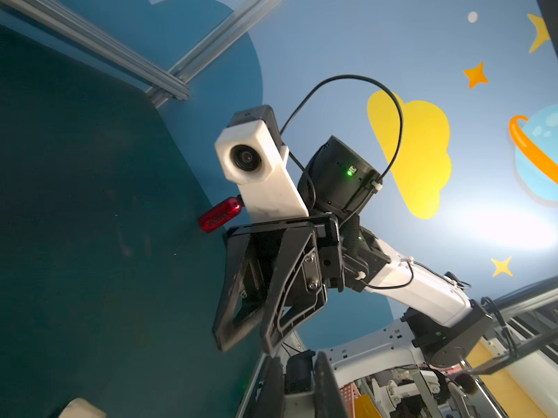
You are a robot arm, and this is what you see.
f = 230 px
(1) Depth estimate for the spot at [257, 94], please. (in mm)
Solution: 636 mm
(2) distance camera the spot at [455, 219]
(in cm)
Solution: 59.4 cm
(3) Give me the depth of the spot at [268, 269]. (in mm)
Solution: 190 mm
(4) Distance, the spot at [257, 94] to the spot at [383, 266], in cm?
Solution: 52.9 cm
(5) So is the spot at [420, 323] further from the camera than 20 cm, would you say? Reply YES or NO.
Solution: YES
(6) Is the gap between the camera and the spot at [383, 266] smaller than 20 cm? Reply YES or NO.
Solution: NO
